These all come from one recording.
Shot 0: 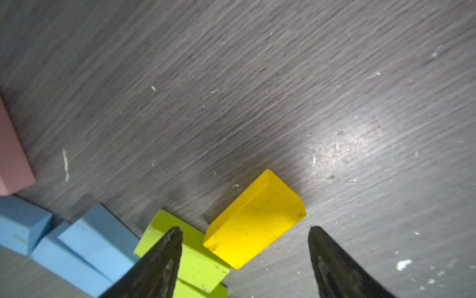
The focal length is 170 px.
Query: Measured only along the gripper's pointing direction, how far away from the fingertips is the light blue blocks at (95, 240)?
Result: ~7 millimetres.
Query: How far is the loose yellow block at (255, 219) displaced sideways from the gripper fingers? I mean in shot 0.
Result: Right 7 millimetres.
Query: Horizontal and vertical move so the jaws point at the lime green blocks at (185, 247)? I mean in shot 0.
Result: Left 35 millimetres, down 13 millimetres.
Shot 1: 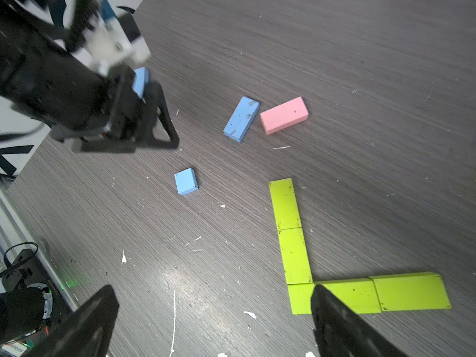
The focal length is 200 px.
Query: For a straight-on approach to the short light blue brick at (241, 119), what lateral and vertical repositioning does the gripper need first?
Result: Right 32 millimetres, up 29 millimetres.
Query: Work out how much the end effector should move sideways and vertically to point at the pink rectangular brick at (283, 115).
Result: Right 91 millimetres, up 37 millimetres.
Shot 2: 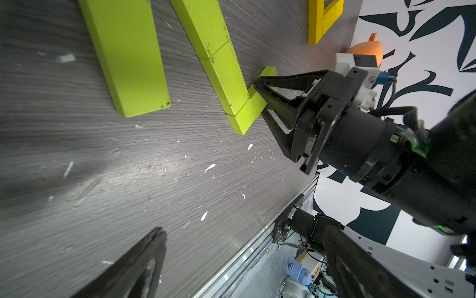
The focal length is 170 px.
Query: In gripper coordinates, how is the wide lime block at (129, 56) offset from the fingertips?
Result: Left 64 millimetres, up 87 millimetres, forward 42 millimetres.
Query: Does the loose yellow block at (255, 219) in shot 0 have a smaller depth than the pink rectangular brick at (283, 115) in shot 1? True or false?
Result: True.
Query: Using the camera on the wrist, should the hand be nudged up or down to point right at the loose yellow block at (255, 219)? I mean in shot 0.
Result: Up.
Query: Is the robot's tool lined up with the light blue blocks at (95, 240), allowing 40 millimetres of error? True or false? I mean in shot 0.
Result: False.
